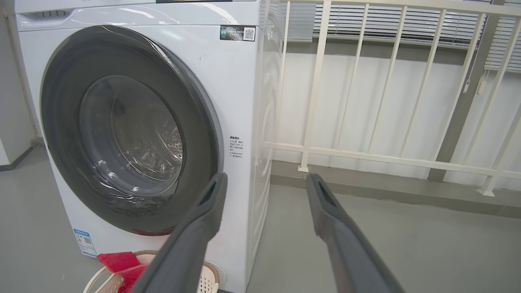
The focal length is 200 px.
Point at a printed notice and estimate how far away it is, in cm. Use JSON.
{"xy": [236, 143], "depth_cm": 43.0}
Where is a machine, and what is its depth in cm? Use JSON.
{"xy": [152, 72], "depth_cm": 38.2}
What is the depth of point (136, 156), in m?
0.543
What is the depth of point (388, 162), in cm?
128.7
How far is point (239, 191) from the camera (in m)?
0.468
